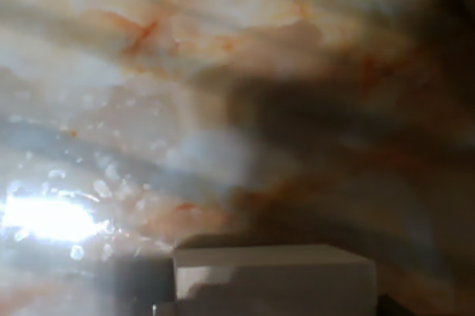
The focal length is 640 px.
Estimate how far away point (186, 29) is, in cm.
25.7
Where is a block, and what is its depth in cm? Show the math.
Position in the image: (270, 298)
Endpoints: (176, 307), (376, 301)
Apparent size = sqrt((376 - 176)^2 + (307 - 301)^2) = 200 px
Actual size ≈ 5.5 cm
Depth = focal length * actual size / apparent size = 640 * 5.5 / 200 = 17.6 cm
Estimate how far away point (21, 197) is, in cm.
25.4
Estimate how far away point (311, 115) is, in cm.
25.9
